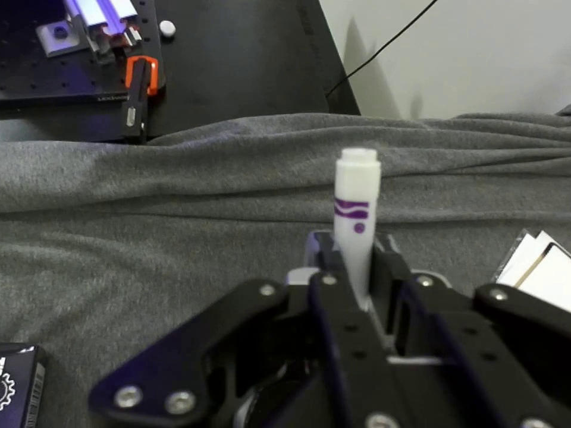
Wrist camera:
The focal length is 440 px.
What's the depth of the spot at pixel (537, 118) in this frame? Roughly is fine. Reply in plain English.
The camera is separated from the spot at pixel (537, 118) by 469 mm.

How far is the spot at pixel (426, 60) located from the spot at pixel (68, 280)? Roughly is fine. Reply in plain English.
Between the spot at pixel (426, 60) and the spot at pixel (68, 280), the distance is 875 mm.

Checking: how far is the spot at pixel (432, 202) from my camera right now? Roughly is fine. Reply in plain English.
Along the camera's viewing axis, the spot at pixel (432, 202) is 413 mm out.

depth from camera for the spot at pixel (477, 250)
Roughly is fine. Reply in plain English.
The camera is separated from the spot at pixel (477, 250) by 395 mm.

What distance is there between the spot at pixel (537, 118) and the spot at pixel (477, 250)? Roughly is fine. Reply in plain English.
In the real scene, the spot at pixel (537, 118) and the spot at pixel (477, 250) are separated by 180 mm, point to point.

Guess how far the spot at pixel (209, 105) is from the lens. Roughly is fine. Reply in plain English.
From the viewpoint of this photo, the spot at pixel (209, 105) is 420 mm away.

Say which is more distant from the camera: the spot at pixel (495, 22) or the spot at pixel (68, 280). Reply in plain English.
Checking the spot at pixel (495, 22) against the spot at pixel (68, 280), the farther from the camera turns out to be the spot at pixel (495, 22).

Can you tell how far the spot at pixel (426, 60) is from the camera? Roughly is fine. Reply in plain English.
From the look of it, the spot at pixel (426, 60) is 956 mm from the camera.

